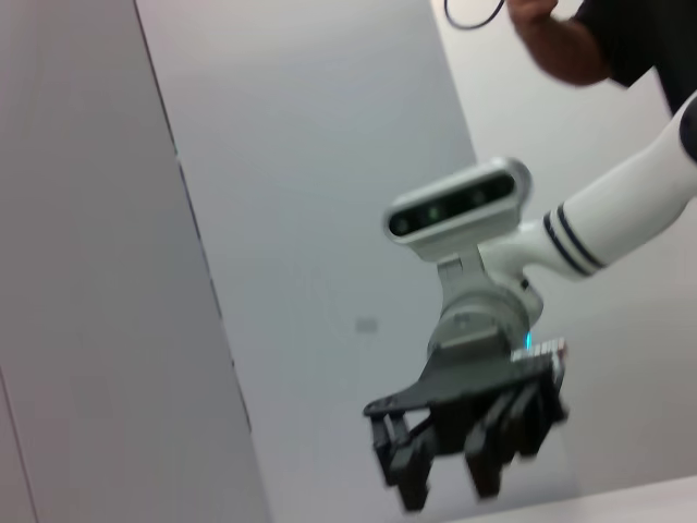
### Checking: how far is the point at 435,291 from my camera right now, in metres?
Roughly 0.875 metres.

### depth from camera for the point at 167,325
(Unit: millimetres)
Estimated at 810 millimetres.

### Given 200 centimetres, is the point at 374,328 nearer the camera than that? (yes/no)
Yes.

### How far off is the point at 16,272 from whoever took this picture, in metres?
Estimated at 0.605 metres.

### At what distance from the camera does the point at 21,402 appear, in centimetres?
Looks like 56.2 centimetres.

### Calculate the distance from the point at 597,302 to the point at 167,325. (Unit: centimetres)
Around 104.7 centimetres, point to point.

